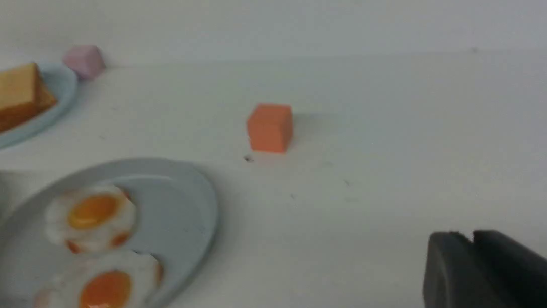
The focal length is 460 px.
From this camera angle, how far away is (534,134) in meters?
0.406

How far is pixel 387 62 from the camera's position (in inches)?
21.53

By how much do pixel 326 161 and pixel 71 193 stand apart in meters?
0.231

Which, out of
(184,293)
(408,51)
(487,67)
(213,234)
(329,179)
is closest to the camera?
(184,293)

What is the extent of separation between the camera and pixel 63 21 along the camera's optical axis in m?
0.610

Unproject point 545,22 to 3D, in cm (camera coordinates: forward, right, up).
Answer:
(50.2, 30.1, 14.5)

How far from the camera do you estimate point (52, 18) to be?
61.1 cm

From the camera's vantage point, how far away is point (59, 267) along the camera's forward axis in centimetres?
35.7

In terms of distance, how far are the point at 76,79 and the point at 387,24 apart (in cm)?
38.8

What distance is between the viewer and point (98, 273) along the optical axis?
1.111 ft

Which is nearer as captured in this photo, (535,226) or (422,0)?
(535,226)

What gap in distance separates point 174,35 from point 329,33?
20.1cm

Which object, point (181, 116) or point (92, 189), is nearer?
point (92, 189)

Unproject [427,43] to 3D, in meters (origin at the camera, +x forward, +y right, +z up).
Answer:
(0.541, 0.183, 0.132)

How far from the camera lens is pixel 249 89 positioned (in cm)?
53.9

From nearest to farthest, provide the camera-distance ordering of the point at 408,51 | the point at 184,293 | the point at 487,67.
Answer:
1. the point at 184,293
2. the point at 487,67
3. the point at 408,51

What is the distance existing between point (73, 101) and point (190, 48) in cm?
16.0

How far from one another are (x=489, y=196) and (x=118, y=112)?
1.332 feet

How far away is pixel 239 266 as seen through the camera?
336mm

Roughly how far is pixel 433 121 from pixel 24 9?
53.2 centimetres

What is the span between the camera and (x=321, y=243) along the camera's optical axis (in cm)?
34.2

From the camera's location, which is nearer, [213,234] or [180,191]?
[213,234]

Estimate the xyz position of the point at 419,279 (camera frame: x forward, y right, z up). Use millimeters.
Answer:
(307, 99, -85)
